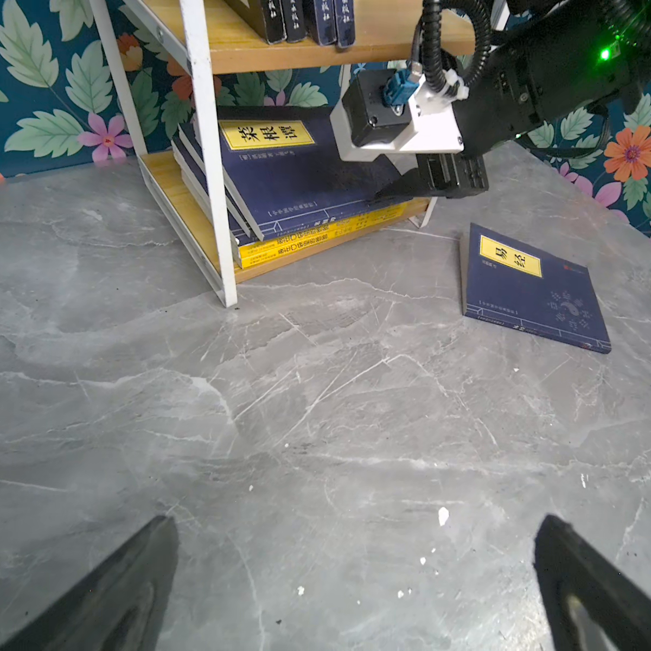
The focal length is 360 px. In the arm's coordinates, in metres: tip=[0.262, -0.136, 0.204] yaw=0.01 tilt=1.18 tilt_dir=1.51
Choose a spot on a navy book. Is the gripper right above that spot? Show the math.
Navy book: pixel (525, 290)
Where the gripper would land: (300, 615)
Offset right in the picture ≈ 0.252 m
Offset up in the picture ≈ 0.311 m
Picture right, in the arm's axes = (cos(yaw), sin(yaw)) = (cos(0.01), sin(0.01)) = (1.000, 0.010)
Picture up, in the arm's axes = (-sin(yaw), cos(yaw)) = (-0.010, 1.000)
Move = offset right · picture right + offset up · picture up = 0.252 · (1.000, 0.010) + 0.311 · (-0.010, 1.000) = (0.249, 0.314) m
Target = tip + move = (0.262, -0.136) + (0.249, 0.314) = (0.511, 0.178) m
Distance to move = √(0.249² + 0.314²) = 0.401 m
Lined up (within 0.02 m)? 0.401 ≥ 0.02, so no
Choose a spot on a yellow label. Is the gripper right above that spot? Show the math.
Yellow label: pixel (496, 251)
Where the gripper would land: (300, 615)
Offset right in the picture ≈ 0.219 m
Offset up in the picture ≈ 0.359 m
Picture right, in the arm's axes = (cos(yaw), sin(yaw)) = (cos(0.01), sin(0.01)) = (1.000, 0.010)
Picture up, in the arm's axes = (-sin(yaw), cos(yaw)) = (-0.010, 1.000)
Move = offset right · picture right + offset up · picture up = 0.219 · (1.000, 0.010) + 0.359 · (-0.010, 1.000) = (0.215, 0.361) m
Target = tip + move = (0.262, -0.136) + (0.215, 0.361) = (0.477, 0.225) m
Distance to move = √(0.215² + 0.361²) = 0.420 m
Lined up (within 0.02 m)? 0.420 ≥ 0.02, so no
